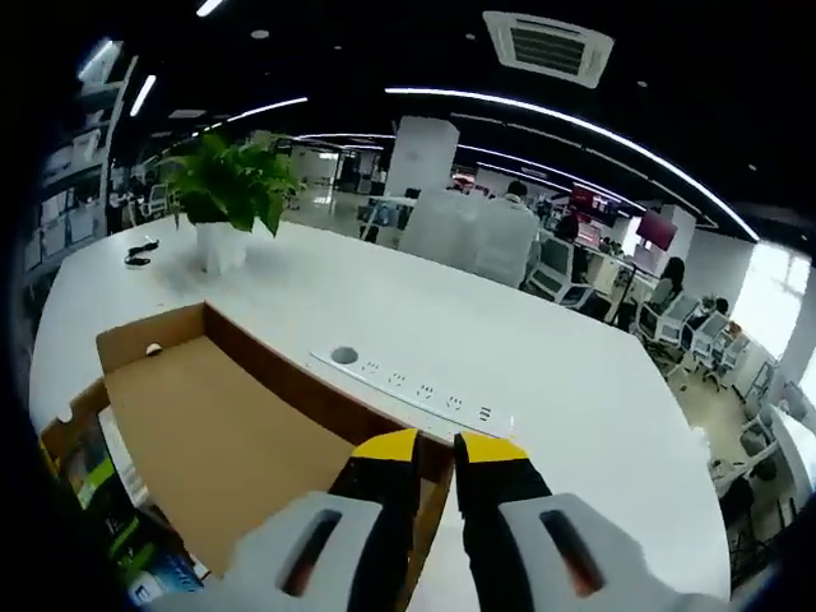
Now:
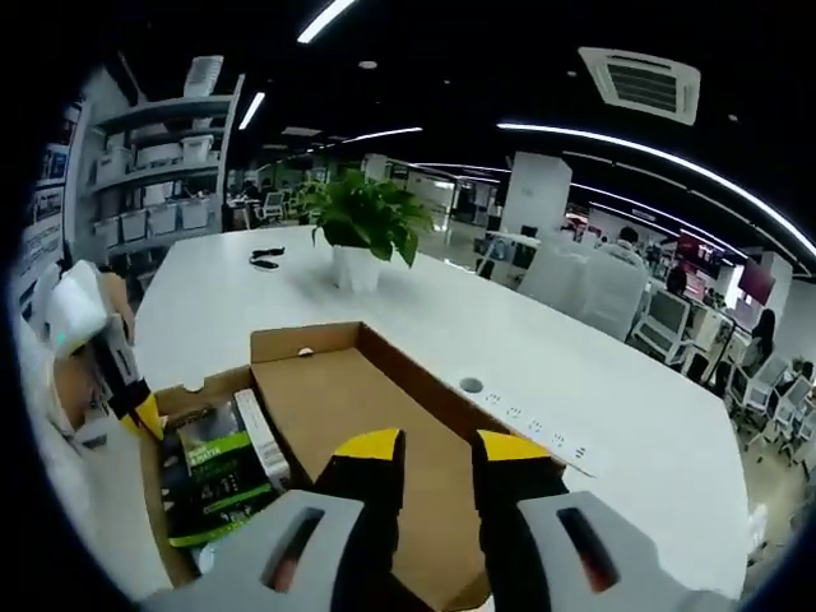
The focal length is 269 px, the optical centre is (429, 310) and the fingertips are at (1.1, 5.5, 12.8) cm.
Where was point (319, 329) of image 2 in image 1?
[162, 319]
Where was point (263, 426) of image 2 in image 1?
[122, 448]
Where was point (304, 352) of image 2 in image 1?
[151, 350]
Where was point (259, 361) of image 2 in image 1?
[109, 370]
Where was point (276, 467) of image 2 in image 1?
[139, 495]
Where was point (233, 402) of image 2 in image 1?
[98, 425]
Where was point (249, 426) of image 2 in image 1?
[112, 451]
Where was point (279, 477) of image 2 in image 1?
[149, 506]
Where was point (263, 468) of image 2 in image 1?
[130, 499]
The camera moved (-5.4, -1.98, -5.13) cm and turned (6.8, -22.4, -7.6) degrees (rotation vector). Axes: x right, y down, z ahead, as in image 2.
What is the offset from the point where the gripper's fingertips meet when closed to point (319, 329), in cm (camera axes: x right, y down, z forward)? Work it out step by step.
In image 1: (162, 319)
Lens distortion: too large to triangulate
Depth ≈ 31.5 cm
Right of the camera ≈ -13.7 cm
Down from the camera ≈ 2.4 cm
Offset = (right, down, depth) - fingertips = (-13.7, 2.4, 31.5) - (1.1, 5.5, 12.8) = (-14.8, -3.1, 18.7) cm
If I closed now, would that point be between the fingertips? no
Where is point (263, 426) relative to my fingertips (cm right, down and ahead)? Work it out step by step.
In image 1: (122, 448)
Lens distortion: too large to triangulate
Depth ≈ 20.6 cm
Right of the camera ≈ -16.1 cm
Down from the camera ≈ 11.2 cm
Offset = (right, down, depth) - fingertips = (-16.1, 11.2, 20.6) - (1.1, 5.5, 12.8) = (-17.2, 5.7, 7.8) cm
If I closed now, would that point be between the fingertips? no
